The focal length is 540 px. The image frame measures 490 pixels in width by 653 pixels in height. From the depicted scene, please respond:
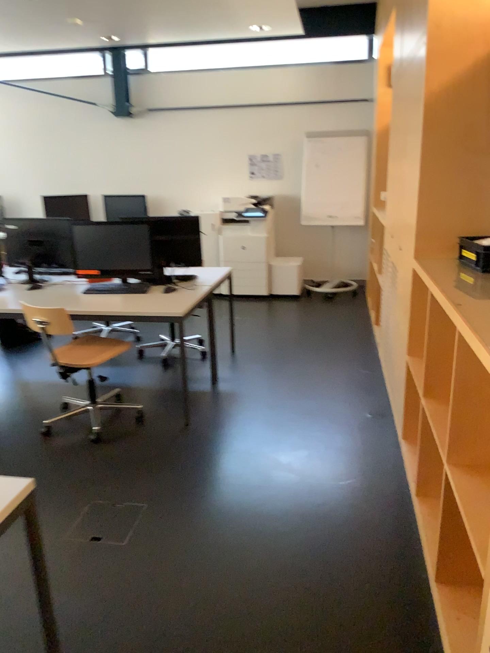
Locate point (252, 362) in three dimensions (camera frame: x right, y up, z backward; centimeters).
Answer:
(7, -34, -429)

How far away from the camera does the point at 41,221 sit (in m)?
4.05

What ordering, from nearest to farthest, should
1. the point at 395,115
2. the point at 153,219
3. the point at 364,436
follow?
the point at 395,115 → the point at 364,436 → the point at 153,219

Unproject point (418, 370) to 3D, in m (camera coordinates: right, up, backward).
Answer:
(0.78, -0.23, -2.43)

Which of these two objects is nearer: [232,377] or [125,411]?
[125,411]

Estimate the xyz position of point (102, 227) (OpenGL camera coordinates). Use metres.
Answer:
(-0.95, 0.62, -3.62)

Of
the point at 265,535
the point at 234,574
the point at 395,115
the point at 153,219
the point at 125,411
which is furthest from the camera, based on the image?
the point at 153,219

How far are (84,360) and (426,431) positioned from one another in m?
2.04

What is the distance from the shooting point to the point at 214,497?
2.60 meters

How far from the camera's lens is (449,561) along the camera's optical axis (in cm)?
192

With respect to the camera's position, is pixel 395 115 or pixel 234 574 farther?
pixel 395 115

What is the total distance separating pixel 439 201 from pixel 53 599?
236 centimetres

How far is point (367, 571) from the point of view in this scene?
6.90 ft

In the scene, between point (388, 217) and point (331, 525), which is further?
point (388, 217)

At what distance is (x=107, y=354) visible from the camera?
324cm

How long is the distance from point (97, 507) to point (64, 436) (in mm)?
696

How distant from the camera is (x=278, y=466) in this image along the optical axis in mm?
2842

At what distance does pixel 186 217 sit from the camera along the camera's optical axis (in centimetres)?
399

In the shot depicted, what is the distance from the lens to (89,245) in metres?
3.66

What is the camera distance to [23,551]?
6.12 ft

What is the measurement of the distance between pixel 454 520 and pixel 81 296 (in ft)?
8.15

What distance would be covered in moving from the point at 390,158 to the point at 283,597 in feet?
6.92

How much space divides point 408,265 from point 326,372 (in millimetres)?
1634
